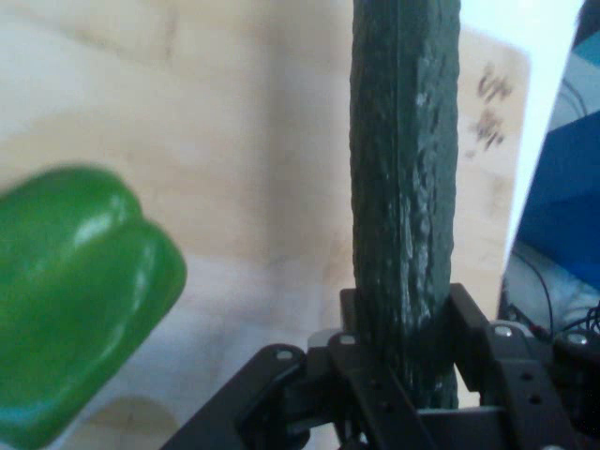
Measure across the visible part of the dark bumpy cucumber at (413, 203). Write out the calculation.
Physical span ≈ 2.9 cm
Edge pixels: (352, 203), (455, 204)
Span in pixels = √((455 − 352)² + (204 − 203)²) = 103 px
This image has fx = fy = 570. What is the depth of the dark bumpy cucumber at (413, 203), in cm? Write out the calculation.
Distance from the camera = focal length × physical span ÷ span in pixels = 570 × 2.9 ÷ 103 = 16.0 cm
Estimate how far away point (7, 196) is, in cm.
16.7
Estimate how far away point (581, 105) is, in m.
1.070
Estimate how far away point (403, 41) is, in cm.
15.6
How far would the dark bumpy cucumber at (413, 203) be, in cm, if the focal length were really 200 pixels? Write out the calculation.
Distance from the camera = focal length × physical span ÷ span in pixels = 200 × 2.9 ÷ 103 = 5.6 cm
